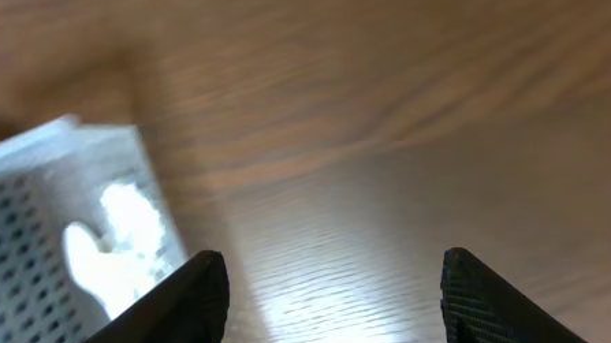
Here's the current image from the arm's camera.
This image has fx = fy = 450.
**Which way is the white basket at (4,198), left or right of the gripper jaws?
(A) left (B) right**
(A)

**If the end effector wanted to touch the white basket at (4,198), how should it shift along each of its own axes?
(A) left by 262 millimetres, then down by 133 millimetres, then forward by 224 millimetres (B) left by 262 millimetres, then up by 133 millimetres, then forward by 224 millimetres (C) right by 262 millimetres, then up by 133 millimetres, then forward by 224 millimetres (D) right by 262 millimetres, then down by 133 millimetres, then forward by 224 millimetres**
(A)

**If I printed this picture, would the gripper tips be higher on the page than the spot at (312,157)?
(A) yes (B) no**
(B)

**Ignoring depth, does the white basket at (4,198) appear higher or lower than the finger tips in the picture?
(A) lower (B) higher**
(B)

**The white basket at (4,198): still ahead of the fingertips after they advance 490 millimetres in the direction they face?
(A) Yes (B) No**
(B)

